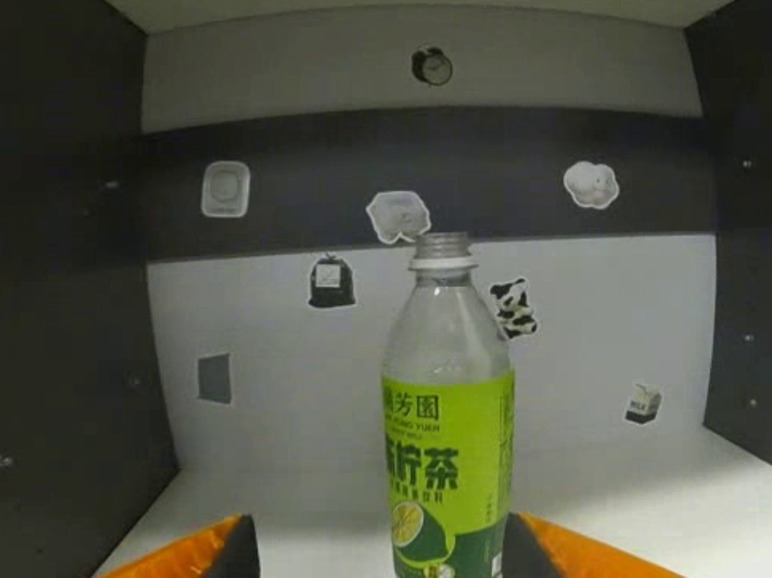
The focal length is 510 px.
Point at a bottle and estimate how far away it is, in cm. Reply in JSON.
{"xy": [444, 352], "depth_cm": 20.8}
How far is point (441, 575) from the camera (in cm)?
22.4
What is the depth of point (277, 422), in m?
0.40
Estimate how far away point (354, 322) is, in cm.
38.9
